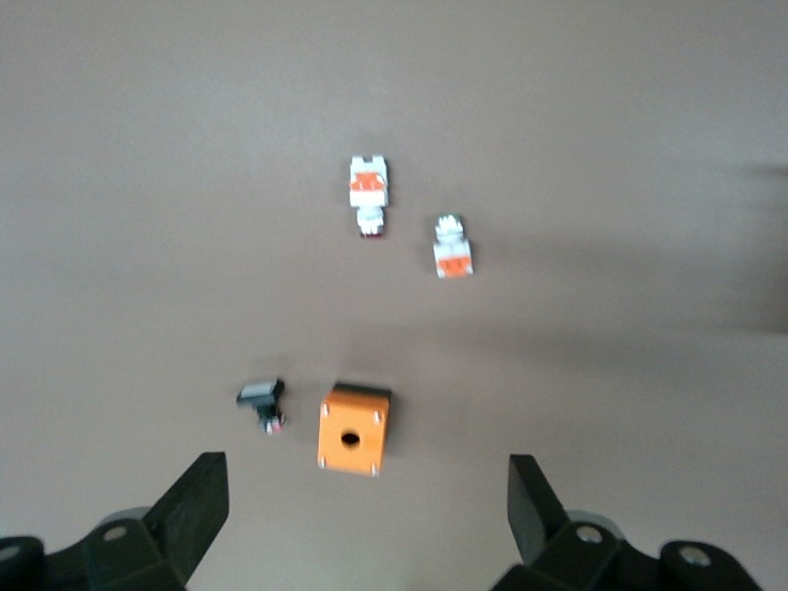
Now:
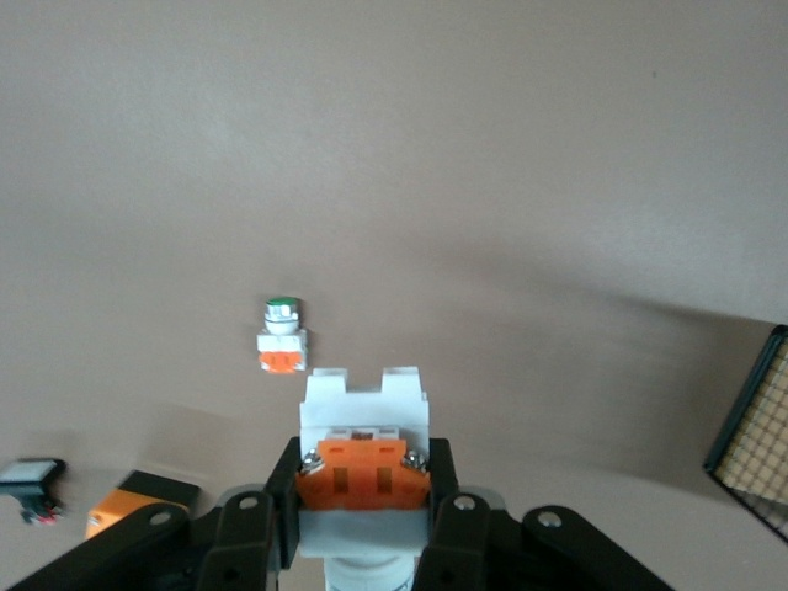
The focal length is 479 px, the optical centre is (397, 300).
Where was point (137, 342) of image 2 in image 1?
[330, 273]
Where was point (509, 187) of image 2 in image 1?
[631, 86]
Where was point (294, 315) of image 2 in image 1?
[460, 227]
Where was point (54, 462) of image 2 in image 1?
[276, 380]
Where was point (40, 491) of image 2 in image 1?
[273, 401]
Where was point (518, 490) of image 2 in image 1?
[670, 360]
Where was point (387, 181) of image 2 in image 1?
[524, 101]
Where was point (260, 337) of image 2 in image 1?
[435, 249]
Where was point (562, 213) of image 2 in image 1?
[683, 100]
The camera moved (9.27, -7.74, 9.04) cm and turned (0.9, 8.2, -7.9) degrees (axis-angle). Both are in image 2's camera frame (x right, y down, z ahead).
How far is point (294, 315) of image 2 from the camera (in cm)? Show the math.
Match in image 1: (460, 227)
Lens distortion: small
Corrected for the turn = (460, 227) rotated by (-0.9, -8.2, 7.9) degrees = (400, 240)
Disparity in x = 400 - 294 = 106 px
Pixels from centre = 400 - 397 = 3 px
Depth = (focal length · move right - pixels from centre · move ahead) / disparity = (479 · 9.27 - 3 · 9.04) / 106 = (4440.33 - 27.12) / 106 = 4413.21 / 106 = 41.6 cm
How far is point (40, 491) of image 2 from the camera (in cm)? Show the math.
Match in image 1: (273, 401)
Lens distortion: small
Corrected for the turn = (273, 401) rotated by (-0.9, -8.2, 7.9) degrees = (182, 390)
Disparity in x = 182 - 40 = 142 px
Pixels from centre = 182 - 397 = -215 px
Depth = (focal length · move right - pixels from centre · move ahead) / disparity = (479 · 9.27 - (-215) · 9.04) / 142 = (4440.33 - (-1943.6)) / 142 = 6383.93 / 142 = 45.0 cm
